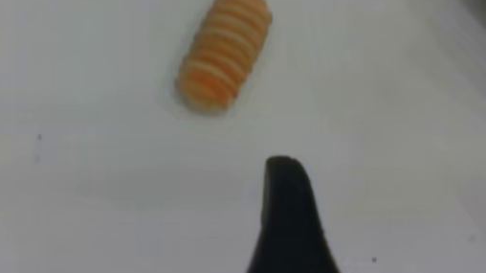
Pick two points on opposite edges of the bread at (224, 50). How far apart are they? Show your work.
Real size ~ 6.3 cm
Opposite edges: (194, 35), (253, 65)
Apparent size = sqrt((253 - 194)**2 + (65 - 35)**2) = 66 px
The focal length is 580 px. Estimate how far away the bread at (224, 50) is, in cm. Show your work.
Distance = focal length * real size / apparent size = 580 * 6.3 / 66 = 55.4 cm
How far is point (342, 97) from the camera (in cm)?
56.3
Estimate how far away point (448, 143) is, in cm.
54.0
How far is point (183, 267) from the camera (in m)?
0.460
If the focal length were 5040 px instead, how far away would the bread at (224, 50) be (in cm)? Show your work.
Distance = focal length * real size / apparent size = 5040 * 6.3 / 66 = 481.1 cm
